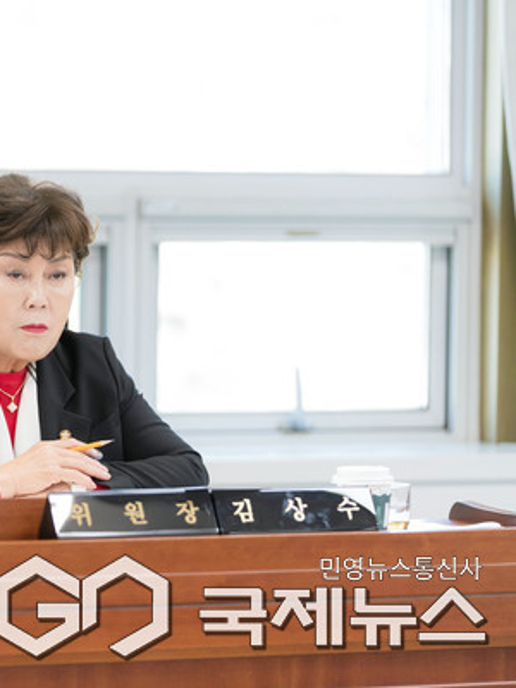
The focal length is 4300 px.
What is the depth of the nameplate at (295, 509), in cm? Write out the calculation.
Endpoints: (214, 511), (374, 511)
True span ≈ 21.0 cm
Apparent span = 374 - 214 = 160 px
Distance from the camera = focal length * true span / apparent span = 4300 * 21.0 / 160 = 564.4 cm
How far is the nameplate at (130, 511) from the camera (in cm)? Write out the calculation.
Endpoints: (42, 518), (216, 514)
True span ≈ 22.6 cm
Apparent span = sqrt((216 - 42)^2 + (518 - 514)^2) = 174 px
Distance from the camera = focal length * true span / apparent span = 4300 * 22.6 / 174 = 558.5 cm
